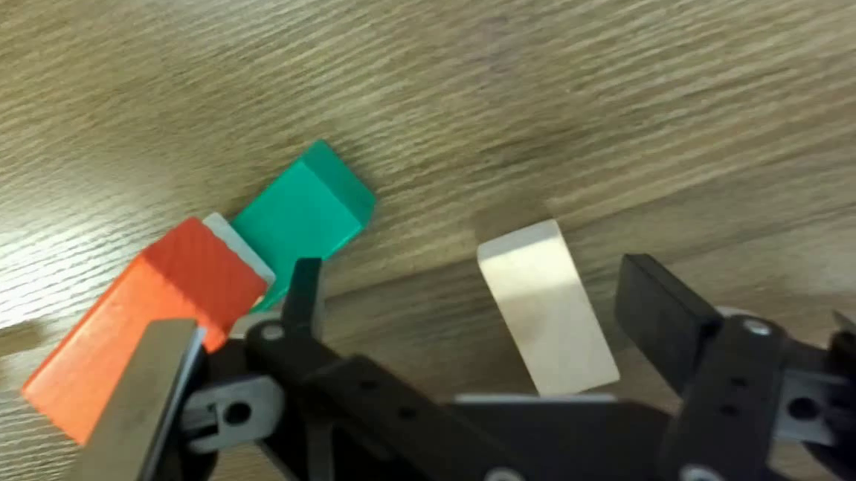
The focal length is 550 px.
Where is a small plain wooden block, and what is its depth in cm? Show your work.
Pixel: (547, 311)
Endpoints: (508, 329), (588, 296)
Size in the image = sqrt((588 - 508)^2 + (329 - 296)^2) = 87 px
Real size: about 2.9 cm
Depth = focal length * real size / size in the image = 550 * 2.9 / 87 = 18.3 cm
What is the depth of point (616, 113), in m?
0.18
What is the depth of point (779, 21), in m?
0.16
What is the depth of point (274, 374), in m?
0.10
